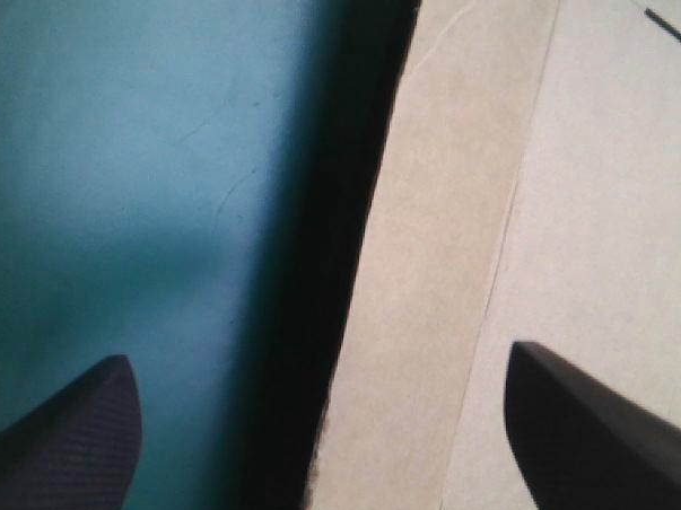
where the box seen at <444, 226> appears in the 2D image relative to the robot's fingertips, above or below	Above
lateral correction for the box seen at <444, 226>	Right
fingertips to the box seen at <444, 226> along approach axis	8.8 centimetres
